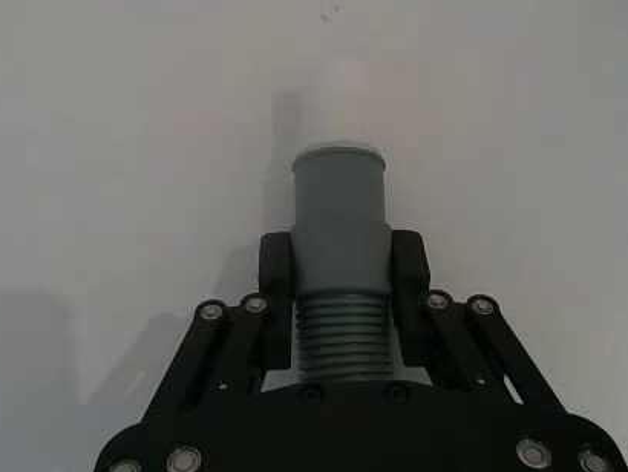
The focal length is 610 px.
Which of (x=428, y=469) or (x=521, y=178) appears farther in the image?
(x=521, y=178)

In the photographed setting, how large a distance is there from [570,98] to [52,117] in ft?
0.598

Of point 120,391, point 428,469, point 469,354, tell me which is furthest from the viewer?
point 120,391

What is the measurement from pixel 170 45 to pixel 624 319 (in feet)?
0.589

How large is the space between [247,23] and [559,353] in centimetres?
15.5

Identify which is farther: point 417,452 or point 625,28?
point 625,28

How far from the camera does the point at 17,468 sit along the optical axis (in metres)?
0.175

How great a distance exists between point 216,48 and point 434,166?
0.088 m

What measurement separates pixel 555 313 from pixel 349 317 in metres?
0.077

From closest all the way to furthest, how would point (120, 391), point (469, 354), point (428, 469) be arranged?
point (428, 469)
point (469, 354)
point (120, 391)

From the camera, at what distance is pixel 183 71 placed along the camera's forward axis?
0.210 m

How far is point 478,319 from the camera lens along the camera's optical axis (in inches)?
5.98

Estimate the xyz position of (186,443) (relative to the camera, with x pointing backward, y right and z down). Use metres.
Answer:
(-0.113, -0.023, 0.037)

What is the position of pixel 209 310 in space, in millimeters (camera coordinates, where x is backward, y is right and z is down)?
(-154, -27, 19)

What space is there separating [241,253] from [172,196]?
0.100ft

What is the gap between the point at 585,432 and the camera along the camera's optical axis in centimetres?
11.4

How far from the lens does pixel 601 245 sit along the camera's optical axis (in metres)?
0.200

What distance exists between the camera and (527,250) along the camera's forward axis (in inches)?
7.83

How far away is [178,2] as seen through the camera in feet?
0.714

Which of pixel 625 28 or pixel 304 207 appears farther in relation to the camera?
pixel 625 28

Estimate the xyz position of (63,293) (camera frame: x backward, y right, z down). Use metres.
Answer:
(-0.188, -0.077, 0.018)

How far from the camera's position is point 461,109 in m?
0.211

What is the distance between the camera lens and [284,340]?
153 millimetres
